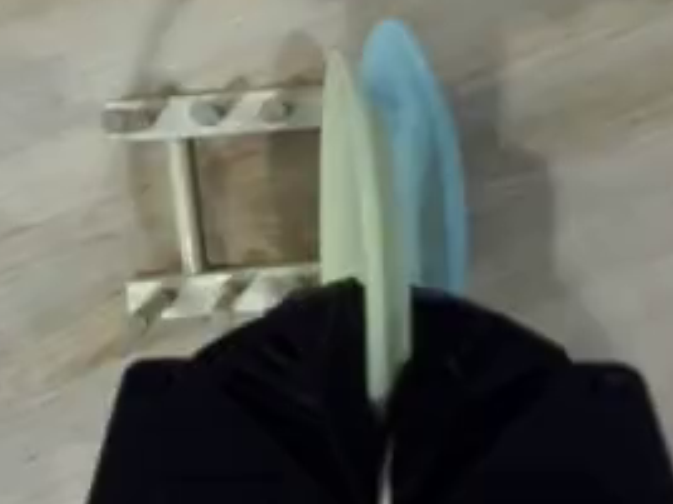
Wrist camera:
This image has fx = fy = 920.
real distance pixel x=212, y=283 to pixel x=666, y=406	19cm
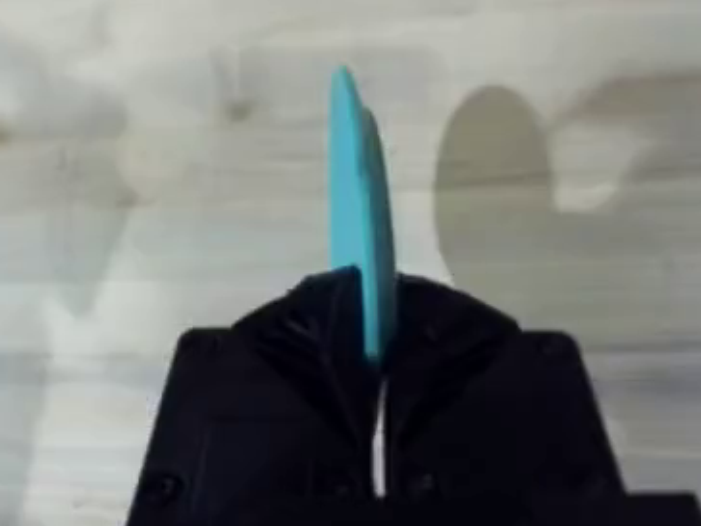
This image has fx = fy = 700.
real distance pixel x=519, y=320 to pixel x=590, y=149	10cm
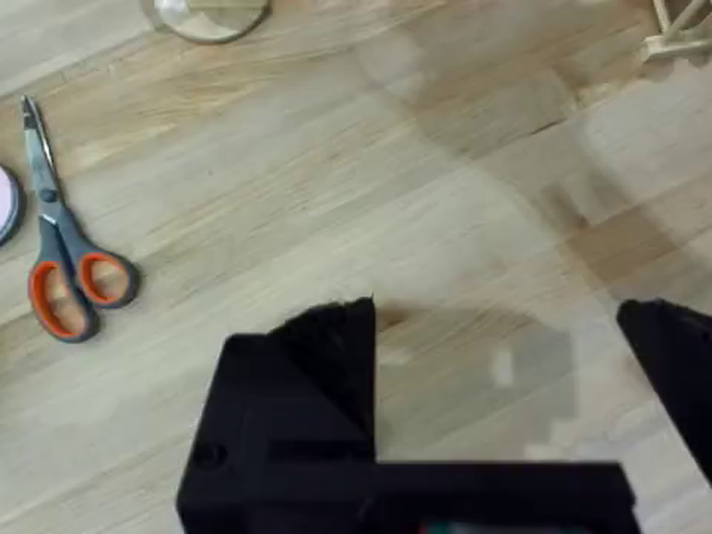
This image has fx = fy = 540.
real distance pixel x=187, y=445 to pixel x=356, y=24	37cm
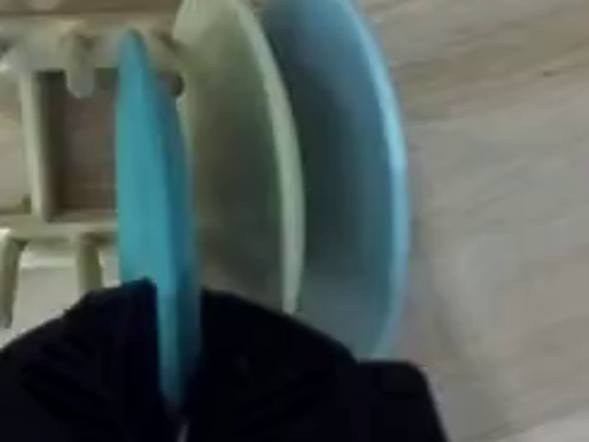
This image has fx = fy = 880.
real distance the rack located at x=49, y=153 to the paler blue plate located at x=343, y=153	11cm
